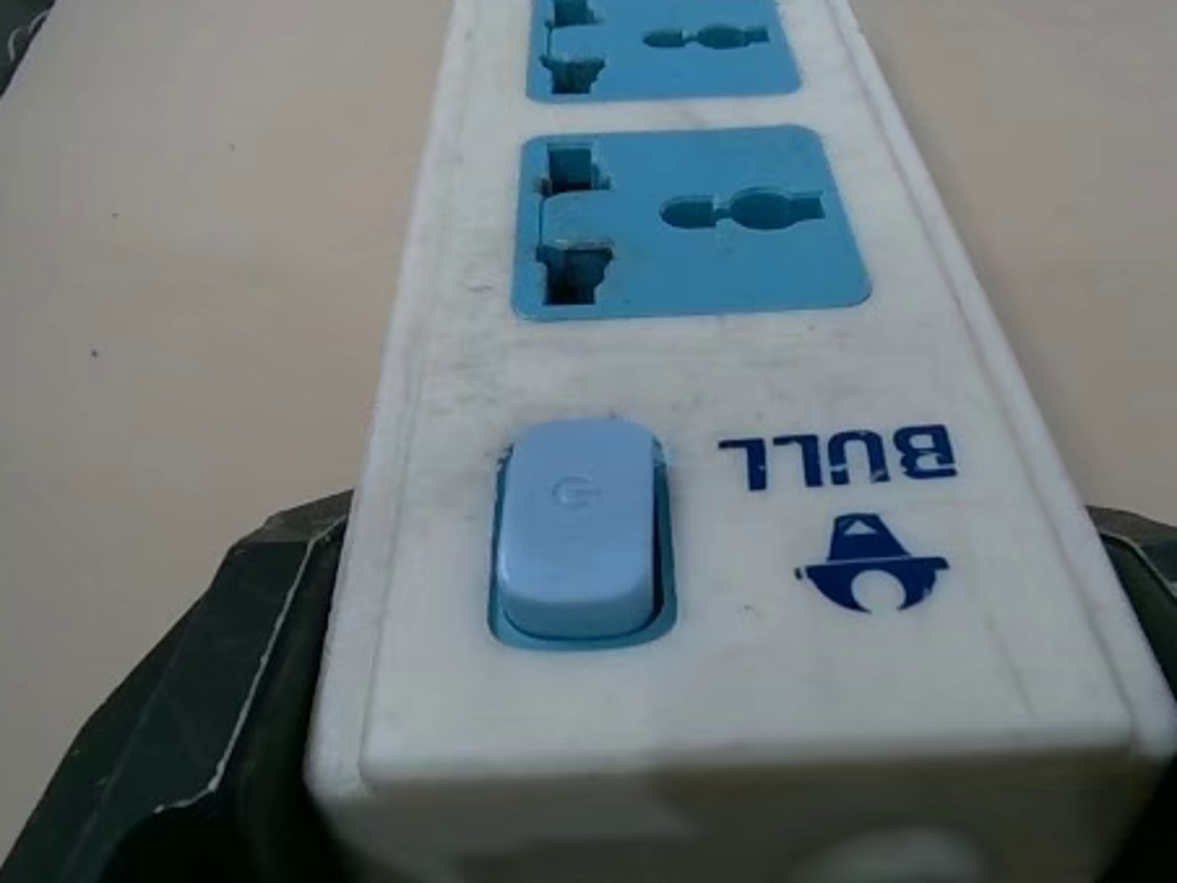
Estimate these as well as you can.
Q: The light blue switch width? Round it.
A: The light blue switch: about 0.01 m.
